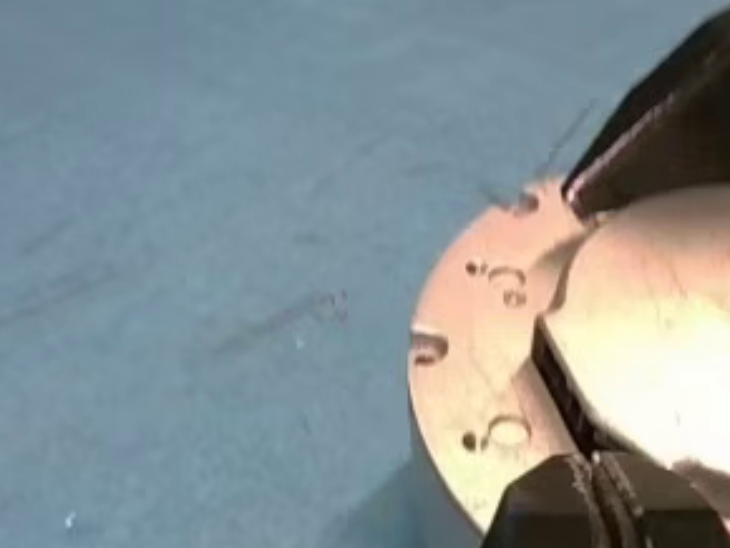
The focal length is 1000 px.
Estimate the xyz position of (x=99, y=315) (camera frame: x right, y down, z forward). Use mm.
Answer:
(-51, 9, 204)

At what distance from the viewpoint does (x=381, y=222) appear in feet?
0.742

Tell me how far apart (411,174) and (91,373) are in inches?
3.57

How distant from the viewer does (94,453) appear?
173mm

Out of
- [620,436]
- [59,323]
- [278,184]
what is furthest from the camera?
[278,184]

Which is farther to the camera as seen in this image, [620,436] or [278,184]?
[278,184]

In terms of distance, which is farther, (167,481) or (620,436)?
(167,481)

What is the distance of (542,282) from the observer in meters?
0.150

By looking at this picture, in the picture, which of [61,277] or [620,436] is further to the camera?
[61,277]

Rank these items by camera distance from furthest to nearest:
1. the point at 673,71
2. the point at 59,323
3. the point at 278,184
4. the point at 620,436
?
the point at 278,184, the point at 59,323, the point at 673,71, the point at 620,436

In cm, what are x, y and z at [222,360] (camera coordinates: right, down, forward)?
(-2.6, 1.7, 19.0)

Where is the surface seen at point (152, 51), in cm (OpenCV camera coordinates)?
(-5.9, -6.3, 30.4)

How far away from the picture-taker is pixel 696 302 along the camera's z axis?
135 millimetres

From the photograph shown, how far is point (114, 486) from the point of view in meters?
0.167

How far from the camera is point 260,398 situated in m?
0.181

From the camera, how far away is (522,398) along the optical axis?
133mm

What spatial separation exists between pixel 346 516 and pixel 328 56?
0.564 feet

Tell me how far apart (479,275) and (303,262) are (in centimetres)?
6.8

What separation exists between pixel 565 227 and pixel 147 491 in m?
0.080

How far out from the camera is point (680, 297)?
0.448 feet

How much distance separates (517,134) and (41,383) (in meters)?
0.131

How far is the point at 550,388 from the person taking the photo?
135 millimetres

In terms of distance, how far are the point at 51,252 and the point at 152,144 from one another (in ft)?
0.156
